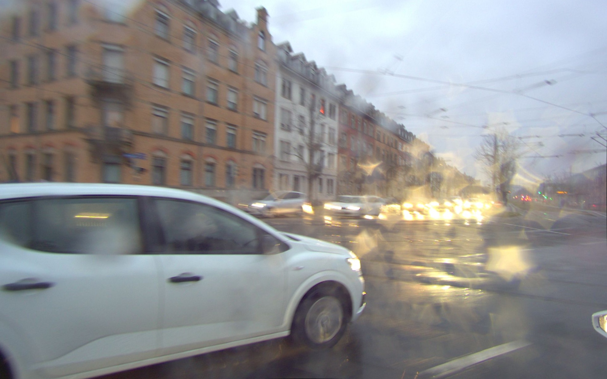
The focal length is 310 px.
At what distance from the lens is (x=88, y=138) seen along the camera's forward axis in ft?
63.7

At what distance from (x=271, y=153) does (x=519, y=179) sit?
2321cm

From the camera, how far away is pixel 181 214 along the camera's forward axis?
97.5 inches

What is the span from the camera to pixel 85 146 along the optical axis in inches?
765

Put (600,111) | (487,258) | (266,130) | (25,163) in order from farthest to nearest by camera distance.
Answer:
1. (266,130)
2. (487,258)
3. (25,163)
4. (600,111)

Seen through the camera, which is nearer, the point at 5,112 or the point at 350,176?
the point at 5,112

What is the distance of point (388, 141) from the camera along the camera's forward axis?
6726cm

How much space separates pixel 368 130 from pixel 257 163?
3215 centimetres

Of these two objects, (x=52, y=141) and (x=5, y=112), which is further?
(x=5, y=112)

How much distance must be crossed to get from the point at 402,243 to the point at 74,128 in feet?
72.7

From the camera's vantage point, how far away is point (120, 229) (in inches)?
99.4

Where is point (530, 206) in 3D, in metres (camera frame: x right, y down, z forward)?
(18.64, 1.20, 25.85)

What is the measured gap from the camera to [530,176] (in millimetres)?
25900

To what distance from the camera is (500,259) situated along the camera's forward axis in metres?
26.7

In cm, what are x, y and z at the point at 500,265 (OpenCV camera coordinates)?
(1654, 600, 2646)

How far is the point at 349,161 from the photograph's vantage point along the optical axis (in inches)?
2025

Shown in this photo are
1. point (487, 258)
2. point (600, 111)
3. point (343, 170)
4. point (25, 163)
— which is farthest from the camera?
point (343, 170)

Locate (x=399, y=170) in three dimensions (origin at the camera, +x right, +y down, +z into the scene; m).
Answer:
(22.81, -4.92, 75.65)

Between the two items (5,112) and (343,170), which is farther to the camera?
(343,170)

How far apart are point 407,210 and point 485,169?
24.8 feet

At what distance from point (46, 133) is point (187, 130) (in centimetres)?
933

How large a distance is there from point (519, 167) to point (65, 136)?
3482 centimetres

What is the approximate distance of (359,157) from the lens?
172 ft
